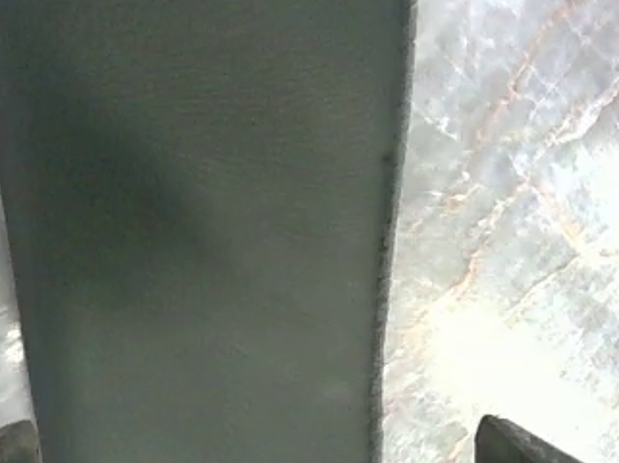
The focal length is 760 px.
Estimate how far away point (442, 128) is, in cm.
21.0
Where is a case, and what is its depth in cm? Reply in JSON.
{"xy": [195, 265], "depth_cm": 19.6}
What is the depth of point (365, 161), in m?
0.205
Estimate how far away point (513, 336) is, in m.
0.251
